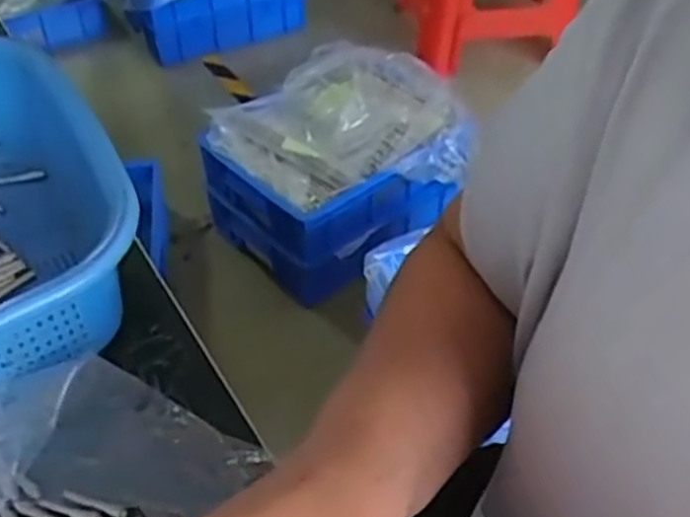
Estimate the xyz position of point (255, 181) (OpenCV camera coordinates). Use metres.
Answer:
(-0.157, -0.135, 1.374)

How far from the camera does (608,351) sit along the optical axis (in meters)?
0.257

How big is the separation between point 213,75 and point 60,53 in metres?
0.491

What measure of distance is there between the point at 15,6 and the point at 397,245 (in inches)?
75.40

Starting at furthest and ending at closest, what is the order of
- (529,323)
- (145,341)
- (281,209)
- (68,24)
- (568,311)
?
(68,24), (281,209), (145,341), (529,323), (568,311)

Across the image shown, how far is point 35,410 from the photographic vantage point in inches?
12.55

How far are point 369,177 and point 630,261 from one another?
3.547ft

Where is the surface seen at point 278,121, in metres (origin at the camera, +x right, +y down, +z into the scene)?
(-0.121, -0.251, 1.444)

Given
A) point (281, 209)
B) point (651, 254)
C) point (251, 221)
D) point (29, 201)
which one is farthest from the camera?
point (251, 221)

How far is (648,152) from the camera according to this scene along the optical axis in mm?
250

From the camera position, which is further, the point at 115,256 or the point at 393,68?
the point at 393,68

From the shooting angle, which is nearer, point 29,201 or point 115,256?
point 115,256

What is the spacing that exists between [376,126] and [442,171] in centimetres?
13.6

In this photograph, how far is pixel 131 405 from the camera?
1.059ft

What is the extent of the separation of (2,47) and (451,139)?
983mm

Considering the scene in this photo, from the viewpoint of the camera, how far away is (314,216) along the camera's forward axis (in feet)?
4.174

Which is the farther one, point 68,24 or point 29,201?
point 68,24

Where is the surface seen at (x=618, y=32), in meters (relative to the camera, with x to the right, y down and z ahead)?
(0.091, -0.075, 0.259)

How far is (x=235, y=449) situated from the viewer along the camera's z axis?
32.3cm

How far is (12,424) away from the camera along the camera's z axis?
0.321 m

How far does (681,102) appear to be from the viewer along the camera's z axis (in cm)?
23.8

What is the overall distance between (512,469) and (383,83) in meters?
1.181

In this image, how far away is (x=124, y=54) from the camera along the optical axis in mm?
2320
